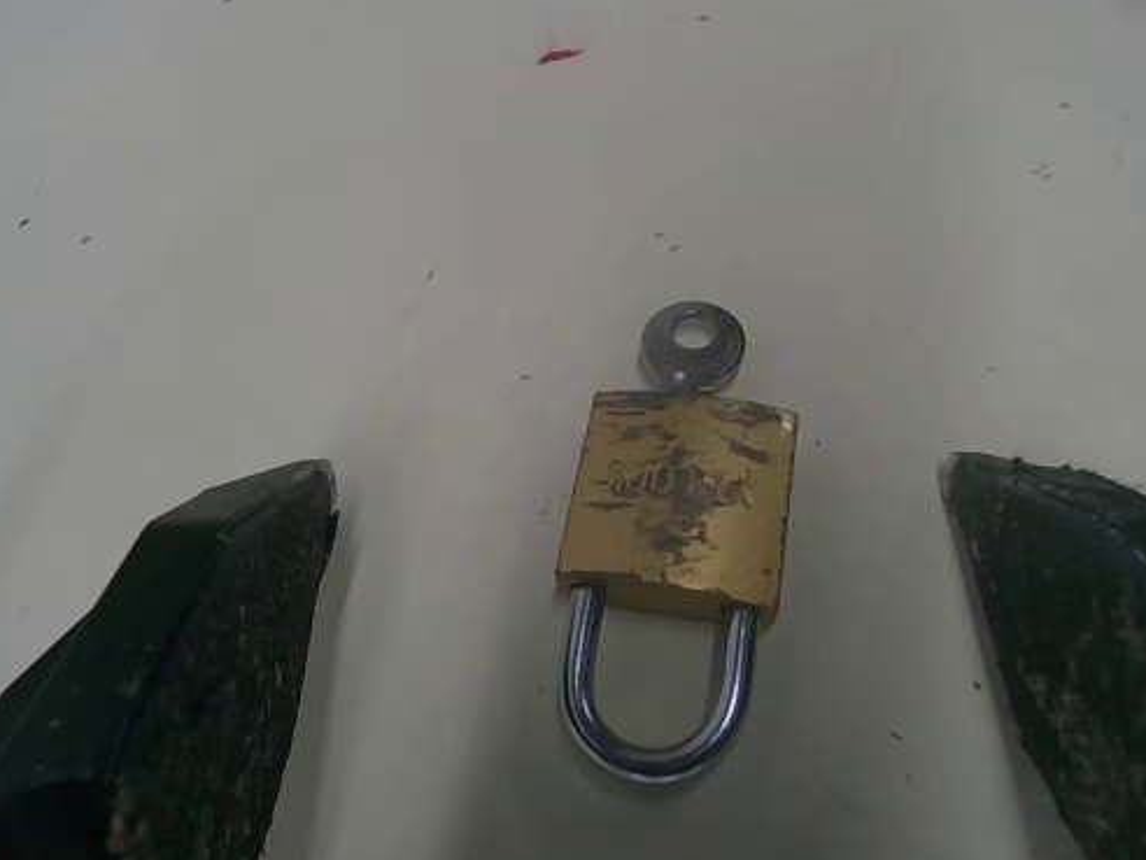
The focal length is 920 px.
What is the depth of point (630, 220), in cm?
12.6
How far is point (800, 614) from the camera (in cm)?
9.8
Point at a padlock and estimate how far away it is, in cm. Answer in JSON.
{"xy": [676, 518], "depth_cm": 9.5}
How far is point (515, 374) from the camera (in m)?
0.12
